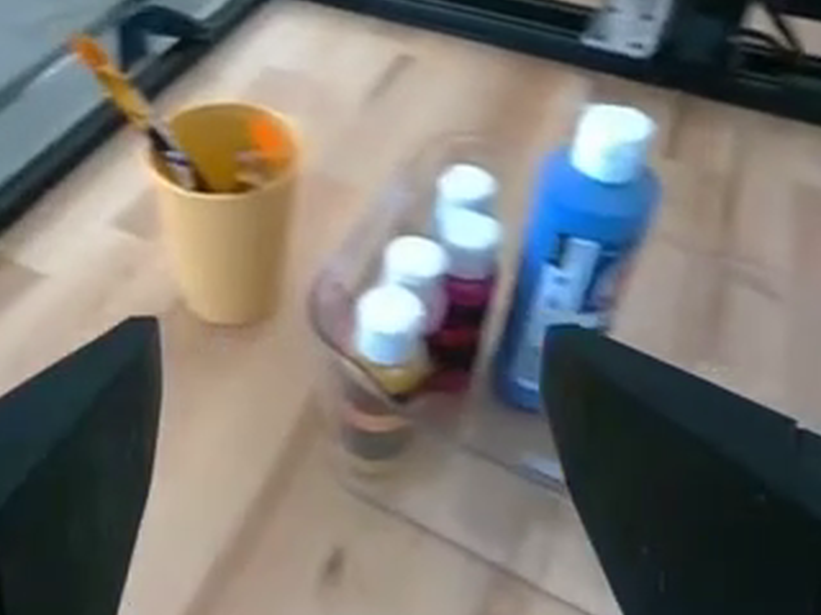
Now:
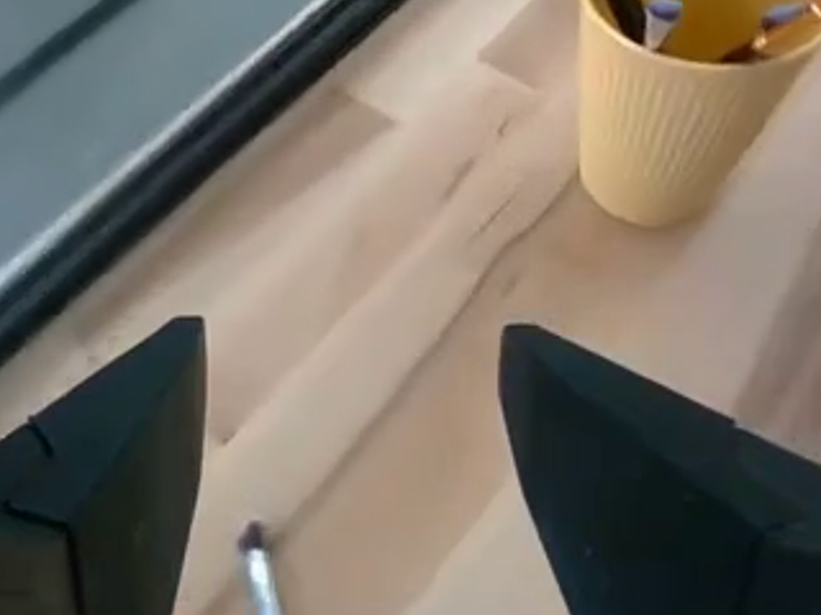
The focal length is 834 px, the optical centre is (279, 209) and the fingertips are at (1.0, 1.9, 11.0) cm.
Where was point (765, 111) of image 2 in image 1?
[279, 229]
